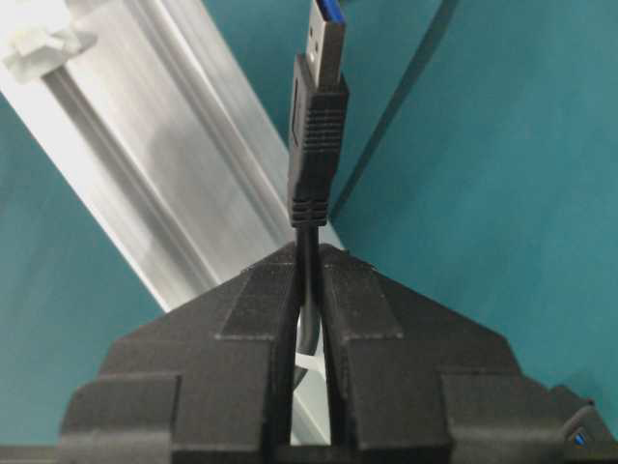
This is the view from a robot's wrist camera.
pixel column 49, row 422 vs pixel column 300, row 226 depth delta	0.073 meters.
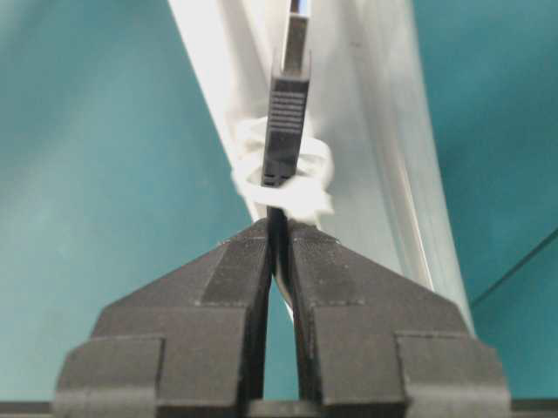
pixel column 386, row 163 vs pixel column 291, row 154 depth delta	0.042 meters.
